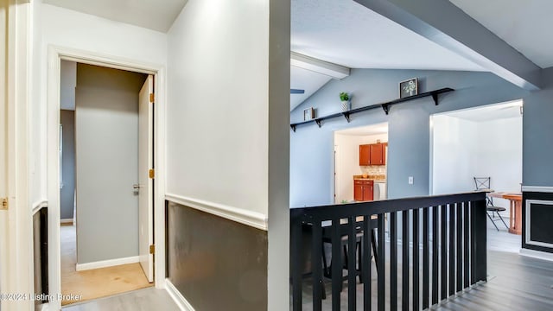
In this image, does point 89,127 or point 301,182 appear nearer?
point 89,127

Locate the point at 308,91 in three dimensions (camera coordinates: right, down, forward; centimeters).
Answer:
(71, -146, 661)

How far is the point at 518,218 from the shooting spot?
208 inches

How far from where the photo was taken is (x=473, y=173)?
23.1ft

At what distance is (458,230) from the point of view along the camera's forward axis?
2707mm

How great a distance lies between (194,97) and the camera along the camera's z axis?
2.21 meters

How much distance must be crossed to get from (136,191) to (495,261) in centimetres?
461

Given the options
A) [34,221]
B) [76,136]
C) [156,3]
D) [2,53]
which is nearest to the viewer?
[2,53]

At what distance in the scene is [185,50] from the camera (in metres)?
2.42

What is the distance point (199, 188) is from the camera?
2.10m

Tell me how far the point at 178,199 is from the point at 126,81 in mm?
2050

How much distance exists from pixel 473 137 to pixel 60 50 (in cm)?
773

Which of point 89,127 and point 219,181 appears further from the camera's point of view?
point 89,127

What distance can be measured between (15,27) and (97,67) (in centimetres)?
225

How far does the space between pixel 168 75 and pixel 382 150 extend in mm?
6253

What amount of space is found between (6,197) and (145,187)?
1650 mm

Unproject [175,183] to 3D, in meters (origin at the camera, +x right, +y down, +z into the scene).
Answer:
(-0.90, 0.25, 2.61)

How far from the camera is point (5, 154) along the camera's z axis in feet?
4.79

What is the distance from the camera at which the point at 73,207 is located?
623 centimetres

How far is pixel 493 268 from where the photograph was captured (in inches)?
135

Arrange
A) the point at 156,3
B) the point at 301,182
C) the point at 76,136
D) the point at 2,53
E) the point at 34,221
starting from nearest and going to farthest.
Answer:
the point at 2,53
the point at 34,221
the point at 156,3
the point at 76,136
the point at 301,182

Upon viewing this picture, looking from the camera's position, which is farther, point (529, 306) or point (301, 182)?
point (301, 182)

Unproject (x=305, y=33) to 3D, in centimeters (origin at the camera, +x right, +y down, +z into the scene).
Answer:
(35, -149, 356)
